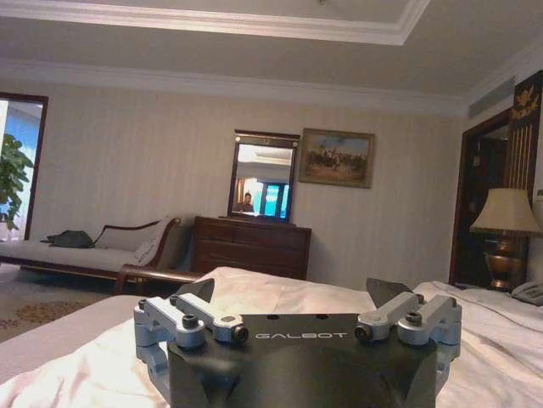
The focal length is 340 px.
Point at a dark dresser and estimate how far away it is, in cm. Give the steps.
Location: (270, 248)
Edge pixels: (194, 244), (308, 251)
Span in pixels = √((308 − 194)² + (251 − 244)²) = 114 px
Actual span ≈ 110.3 cm
Distance = focal length × actual span ÷ span in pixels = 340 × 110.3 ÷ 114 = 329.0 cm
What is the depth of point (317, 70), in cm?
339.6
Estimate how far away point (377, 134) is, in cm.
369.8
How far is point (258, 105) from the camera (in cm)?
379.6
